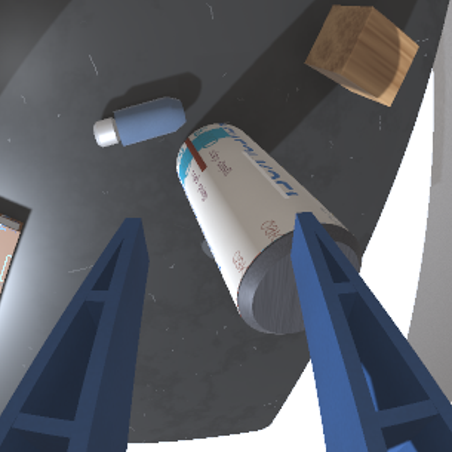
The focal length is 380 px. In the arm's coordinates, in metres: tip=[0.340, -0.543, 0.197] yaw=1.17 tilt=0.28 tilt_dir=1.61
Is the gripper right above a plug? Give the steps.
Plug: at (141, 122)
Going straight down, the gripper lands at: (159, 117)
Gap right in the picture ≈ -0.010 m
Gap up in the picture ≈ -0.002 m
Picture right, in the arm's axes = (cos(yaw), sin(yaw)) = (cos(1.17), sin(1.17)) = (0.390, 0.921)
Picture up, in the arm's axes = (-sin(yaw), cos(yaw)) = (-0.921, 0.390)
Move = gap right * picture right + gap up * picture up = -0.010 * (0.390, 0.921) + (-0.002) * (-0.921, 0.390) = (-0.002, -0.010) m
Goal = tip + move = (0.340, -0.543) + (-0.002, -0.010) = (0.338, -0.553) m
Length of the move = sqrt((-0.002)^2 + (-0.010)^2) = 0.010 m
Lined up (within 0.02 m)? 0.010 < 0.02, so yes
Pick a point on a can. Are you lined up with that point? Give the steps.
Can: at (252, 223)
Going straight down, the gripper lands at: (159, 117)
Gap right in the picture ≈ 0.022 m
Gap up in the picture ≈ -0.018 m
Picture right, in the arm's axes = (cos(yaw), sin(yaw)) = (cos(1.17), sin(1.17)) = (0.390, 0.921)
Picture up, in the arm's axes = (-sin(yaw), cos(yaw)) = (-0.921, 0.390)
Move = gap right * picture right + gap up * picture up = 0.022 * (0.390, 0.921) + (-0.018) * (-0.921, 0.390) = (0.025, 0.013) m
Goal = tip + move = (0.340, -0.543) + (0.025, 0.013) = (0.365, -0.530) m
Length of the move = sqrt(0.025^2 + 0.013^2) = 0.028 m
Lined up (within 0.02 m)? 0.028 >= 0.02, so no
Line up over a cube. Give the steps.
Cube: at (363, 52)
Going straight down, the gripper lands at: (159, 117)
Gap right in the picture ≈ 0.115 m
Gap up in the picture ≈ 0.036 m
Picture right, in the arm's axes = (cos(yaw), sin(yaw)) = (cos(1.17), sin(1.17)) = (0.390, 0.921)
Picture up, in the arm's axes = (-sin(yaw), cos(yaw)) = (-0.921, 0.390)
Move = gap right * picture right + gap up * picture up = 0.115 * (0.390, 0.921) + 0.036 * (-0.921, 0.390) = (0.012, 0.120) m
Goal = tip + move = (0.340, -0.543) + (0.012, 0.120) = (0.352, -0.423) m
Length of the move = sqrt(0.012^2 + 0.120^2) = 0.121 m
Lined up already (within 0.02 m)? 0.121 >= 0.02, so no
